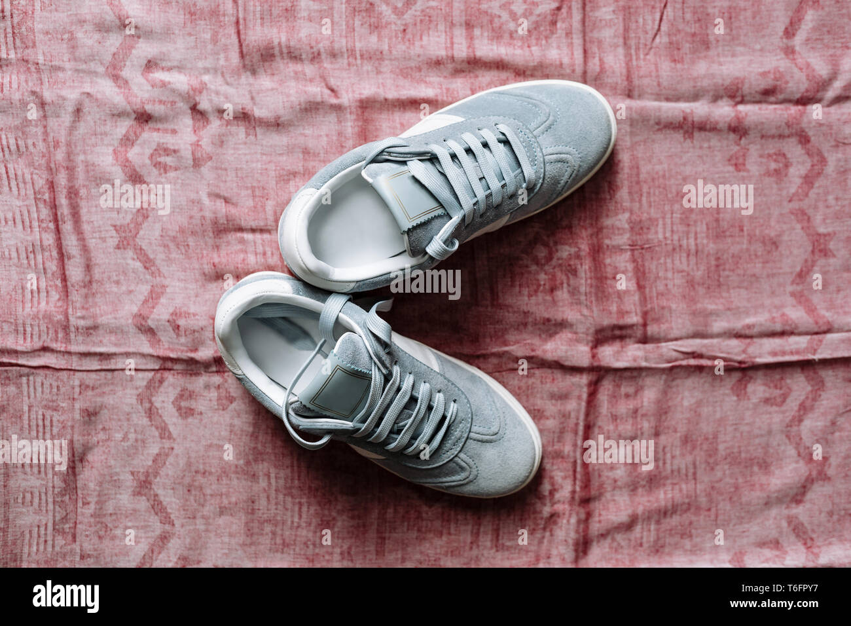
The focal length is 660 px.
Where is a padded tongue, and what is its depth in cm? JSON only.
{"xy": [408, 203], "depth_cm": 49.2}
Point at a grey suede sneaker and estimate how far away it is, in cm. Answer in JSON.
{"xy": [444, 182], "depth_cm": 50.2}
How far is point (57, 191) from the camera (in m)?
0.557
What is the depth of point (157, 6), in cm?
55.1
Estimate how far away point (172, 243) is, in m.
0.558
